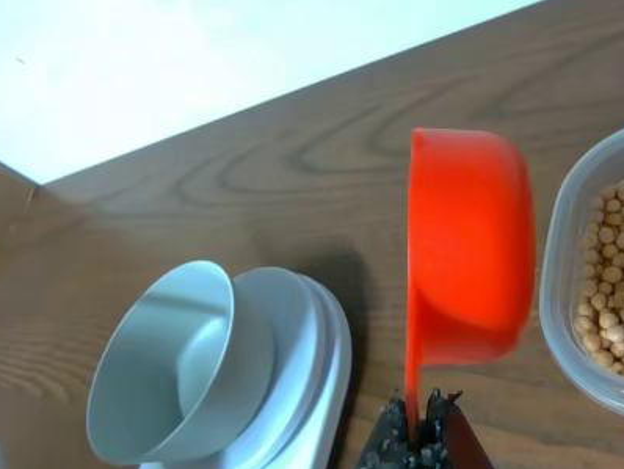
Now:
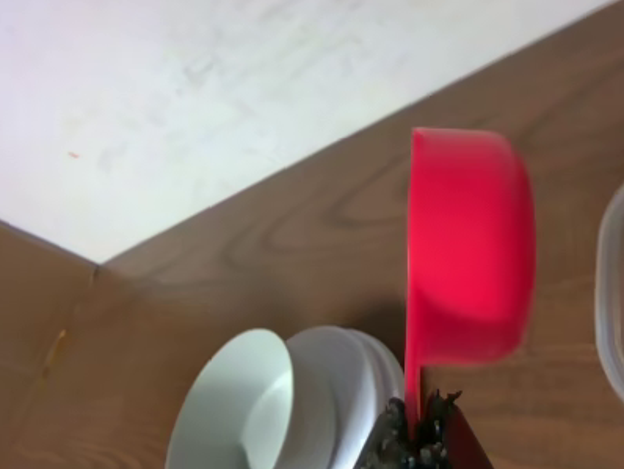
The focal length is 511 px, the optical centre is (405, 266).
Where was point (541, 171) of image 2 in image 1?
[509, 139]
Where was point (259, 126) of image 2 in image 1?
[228, 56]
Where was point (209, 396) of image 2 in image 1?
[145, 320]
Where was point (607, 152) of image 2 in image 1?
[575, 128]
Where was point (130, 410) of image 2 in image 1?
[60, 336]
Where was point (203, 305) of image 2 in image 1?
[148, 237]
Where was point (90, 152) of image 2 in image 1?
[39, 59]
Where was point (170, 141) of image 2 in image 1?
[129, 60]
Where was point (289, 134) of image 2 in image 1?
[259, 70]
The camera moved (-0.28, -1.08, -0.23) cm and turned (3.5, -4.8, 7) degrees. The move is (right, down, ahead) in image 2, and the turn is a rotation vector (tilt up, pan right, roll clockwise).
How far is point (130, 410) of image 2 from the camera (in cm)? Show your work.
Match in image 1: (60, 336)
Lens distortion: small
Corrected for the turn = (60, 336) rotated by (-3.5, 4.8, -7) degrees = (128, 401)
Disparity in y = 401 - 410 = -9 px, too small to triangulate
Depth: about 58.5 cm
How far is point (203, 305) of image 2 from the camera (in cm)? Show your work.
Match in image 1: (148, 237)
Lens distortion: small
Corrected for the turn = (148, 237) rotated by (-3.5, 4.8, -7) degrees = (200, 296)
Disparity in y = 296 - 305 = -9 px, too small to triangulate
Depth: about 58.7 cm
